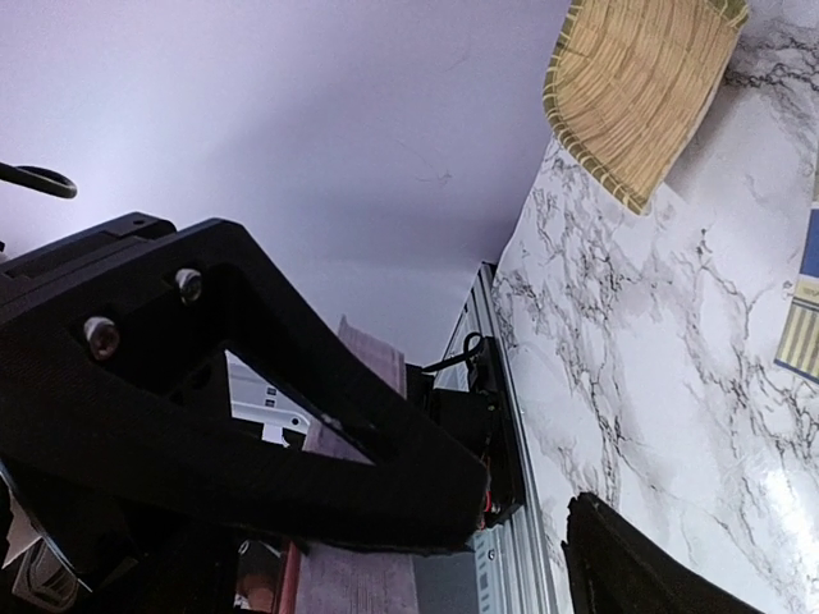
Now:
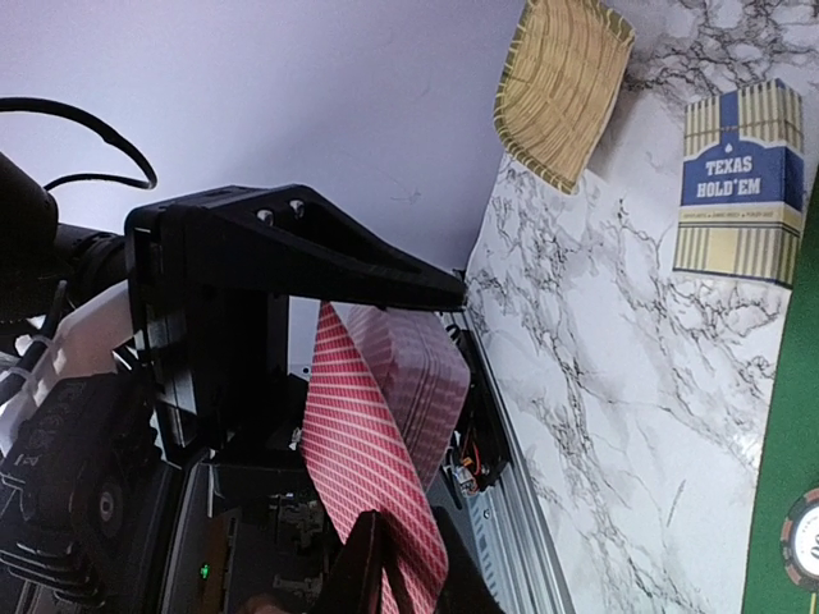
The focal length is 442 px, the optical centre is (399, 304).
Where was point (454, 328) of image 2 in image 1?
[477, 336]
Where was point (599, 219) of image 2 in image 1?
[670, 248]
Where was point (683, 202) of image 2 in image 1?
[804, 269]
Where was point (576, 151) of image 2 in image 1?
[652, 157]
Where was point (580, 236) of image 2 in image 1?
[642, 263]
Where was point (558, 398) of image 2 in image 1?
[589, 457]
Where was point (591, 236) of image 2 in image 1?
[657, 267]
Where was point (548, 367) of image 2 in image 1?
[582, 415]
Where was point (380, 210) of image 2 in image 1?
[404, 191]
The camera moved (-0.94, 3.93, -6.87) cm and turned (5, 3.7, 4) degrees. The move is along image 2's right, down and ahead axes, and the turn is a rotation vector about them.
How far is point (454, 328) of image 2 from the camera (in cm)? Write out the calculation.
Same point in image 1: (477, 336)
Lens distortion: small
Without the rotation = (477, 336) rotated by (-5, -3.7, -4) degrees = (452, 370)
Parallax in y = 370 - 328 = 42 px
Pixels from centre = 370 - 304 = 66 px
Depth = (focal length × move down - pixels from centre × move ahead) / parallax = (442 × 3.93 - 66 × (-6.87)) / 42 = (1737.06 - (-453.42)) / 42 = 2190.48 / 42 = 52.2 cm
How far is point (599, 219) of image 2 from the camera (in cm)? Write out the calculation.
Same point in image 1: (670, 248)
Lens distortion: too large to triangulate
Depth ≈ 29.4 cm
